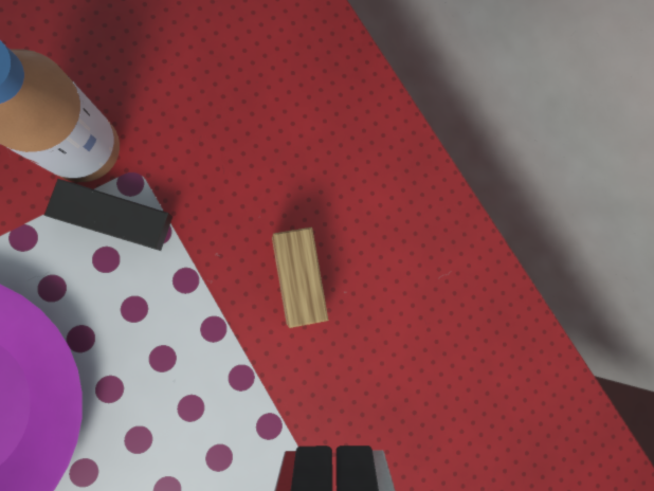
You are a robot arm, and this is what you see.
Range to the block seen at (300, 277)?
329 mm.
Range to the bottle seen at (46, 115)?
253 mm.
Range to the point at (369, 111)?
385 mm.
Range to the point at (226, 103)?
369 mm.
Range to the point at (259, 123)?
371 mm.
